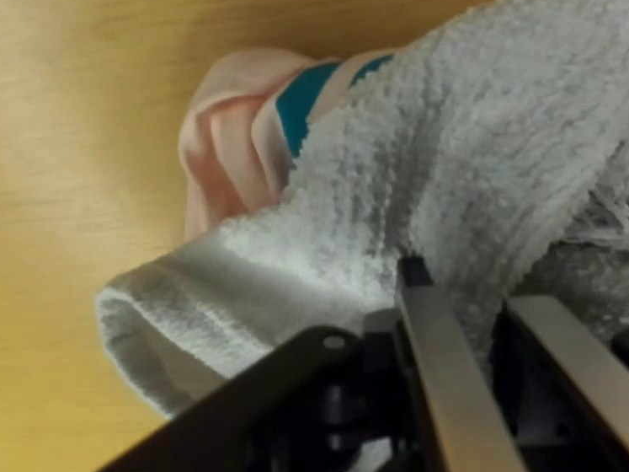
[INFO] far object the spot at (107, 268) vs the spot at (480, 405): The spot at (107, 268).
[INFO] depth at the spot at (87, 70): 247 millimetres.
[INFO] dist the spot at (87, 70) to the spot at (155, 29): 35 millimetres.
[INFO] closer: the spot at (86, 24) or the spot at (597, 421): The spot at (597, 421).
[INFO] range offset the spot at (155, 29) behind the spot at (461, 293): 92 millimetres.
